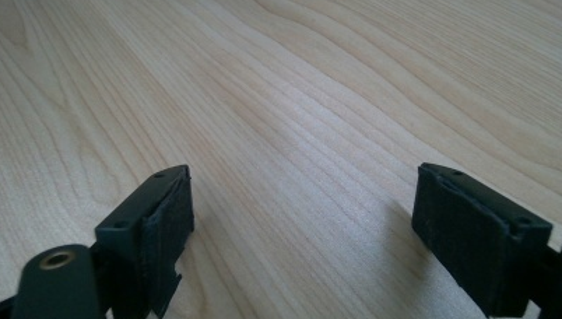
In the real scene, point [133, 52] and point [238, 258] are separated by 11.1 cm, point to point.
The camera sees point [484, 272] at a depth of 6.5 cm.
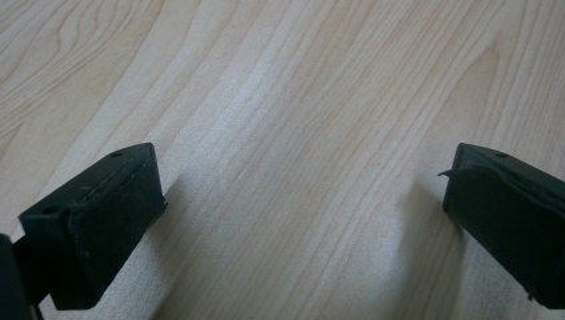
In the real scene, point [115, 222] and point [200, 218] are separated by 3.1 cm, point to point.
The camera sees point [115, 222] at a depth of 6.4 cm.
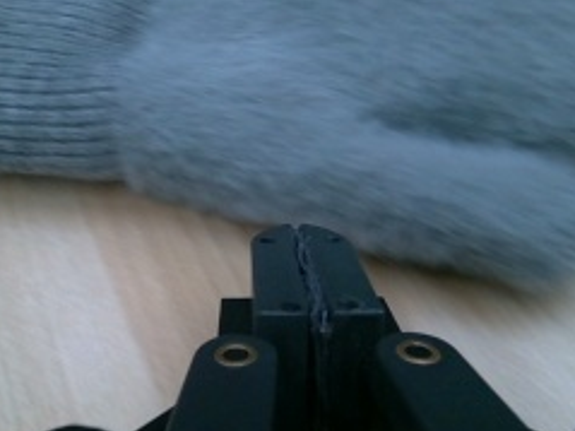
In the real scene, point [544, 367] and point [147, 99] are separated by 10.8 cm, point to point.
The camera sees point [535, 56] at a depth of 12.4 cm.
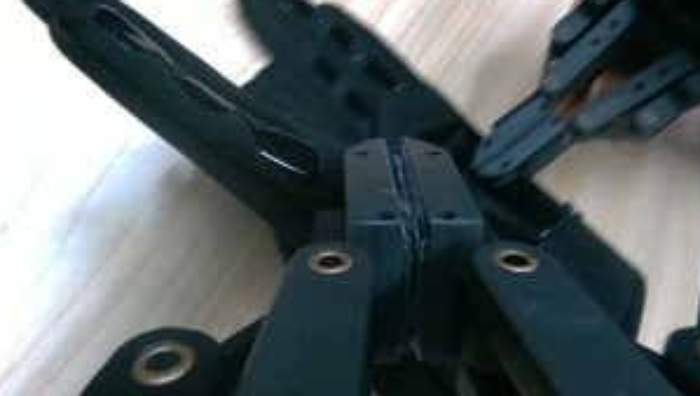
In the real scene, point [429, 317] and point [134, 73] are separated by 8.1 cm, point to point.
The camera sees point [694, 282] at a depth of 26.1 cm.
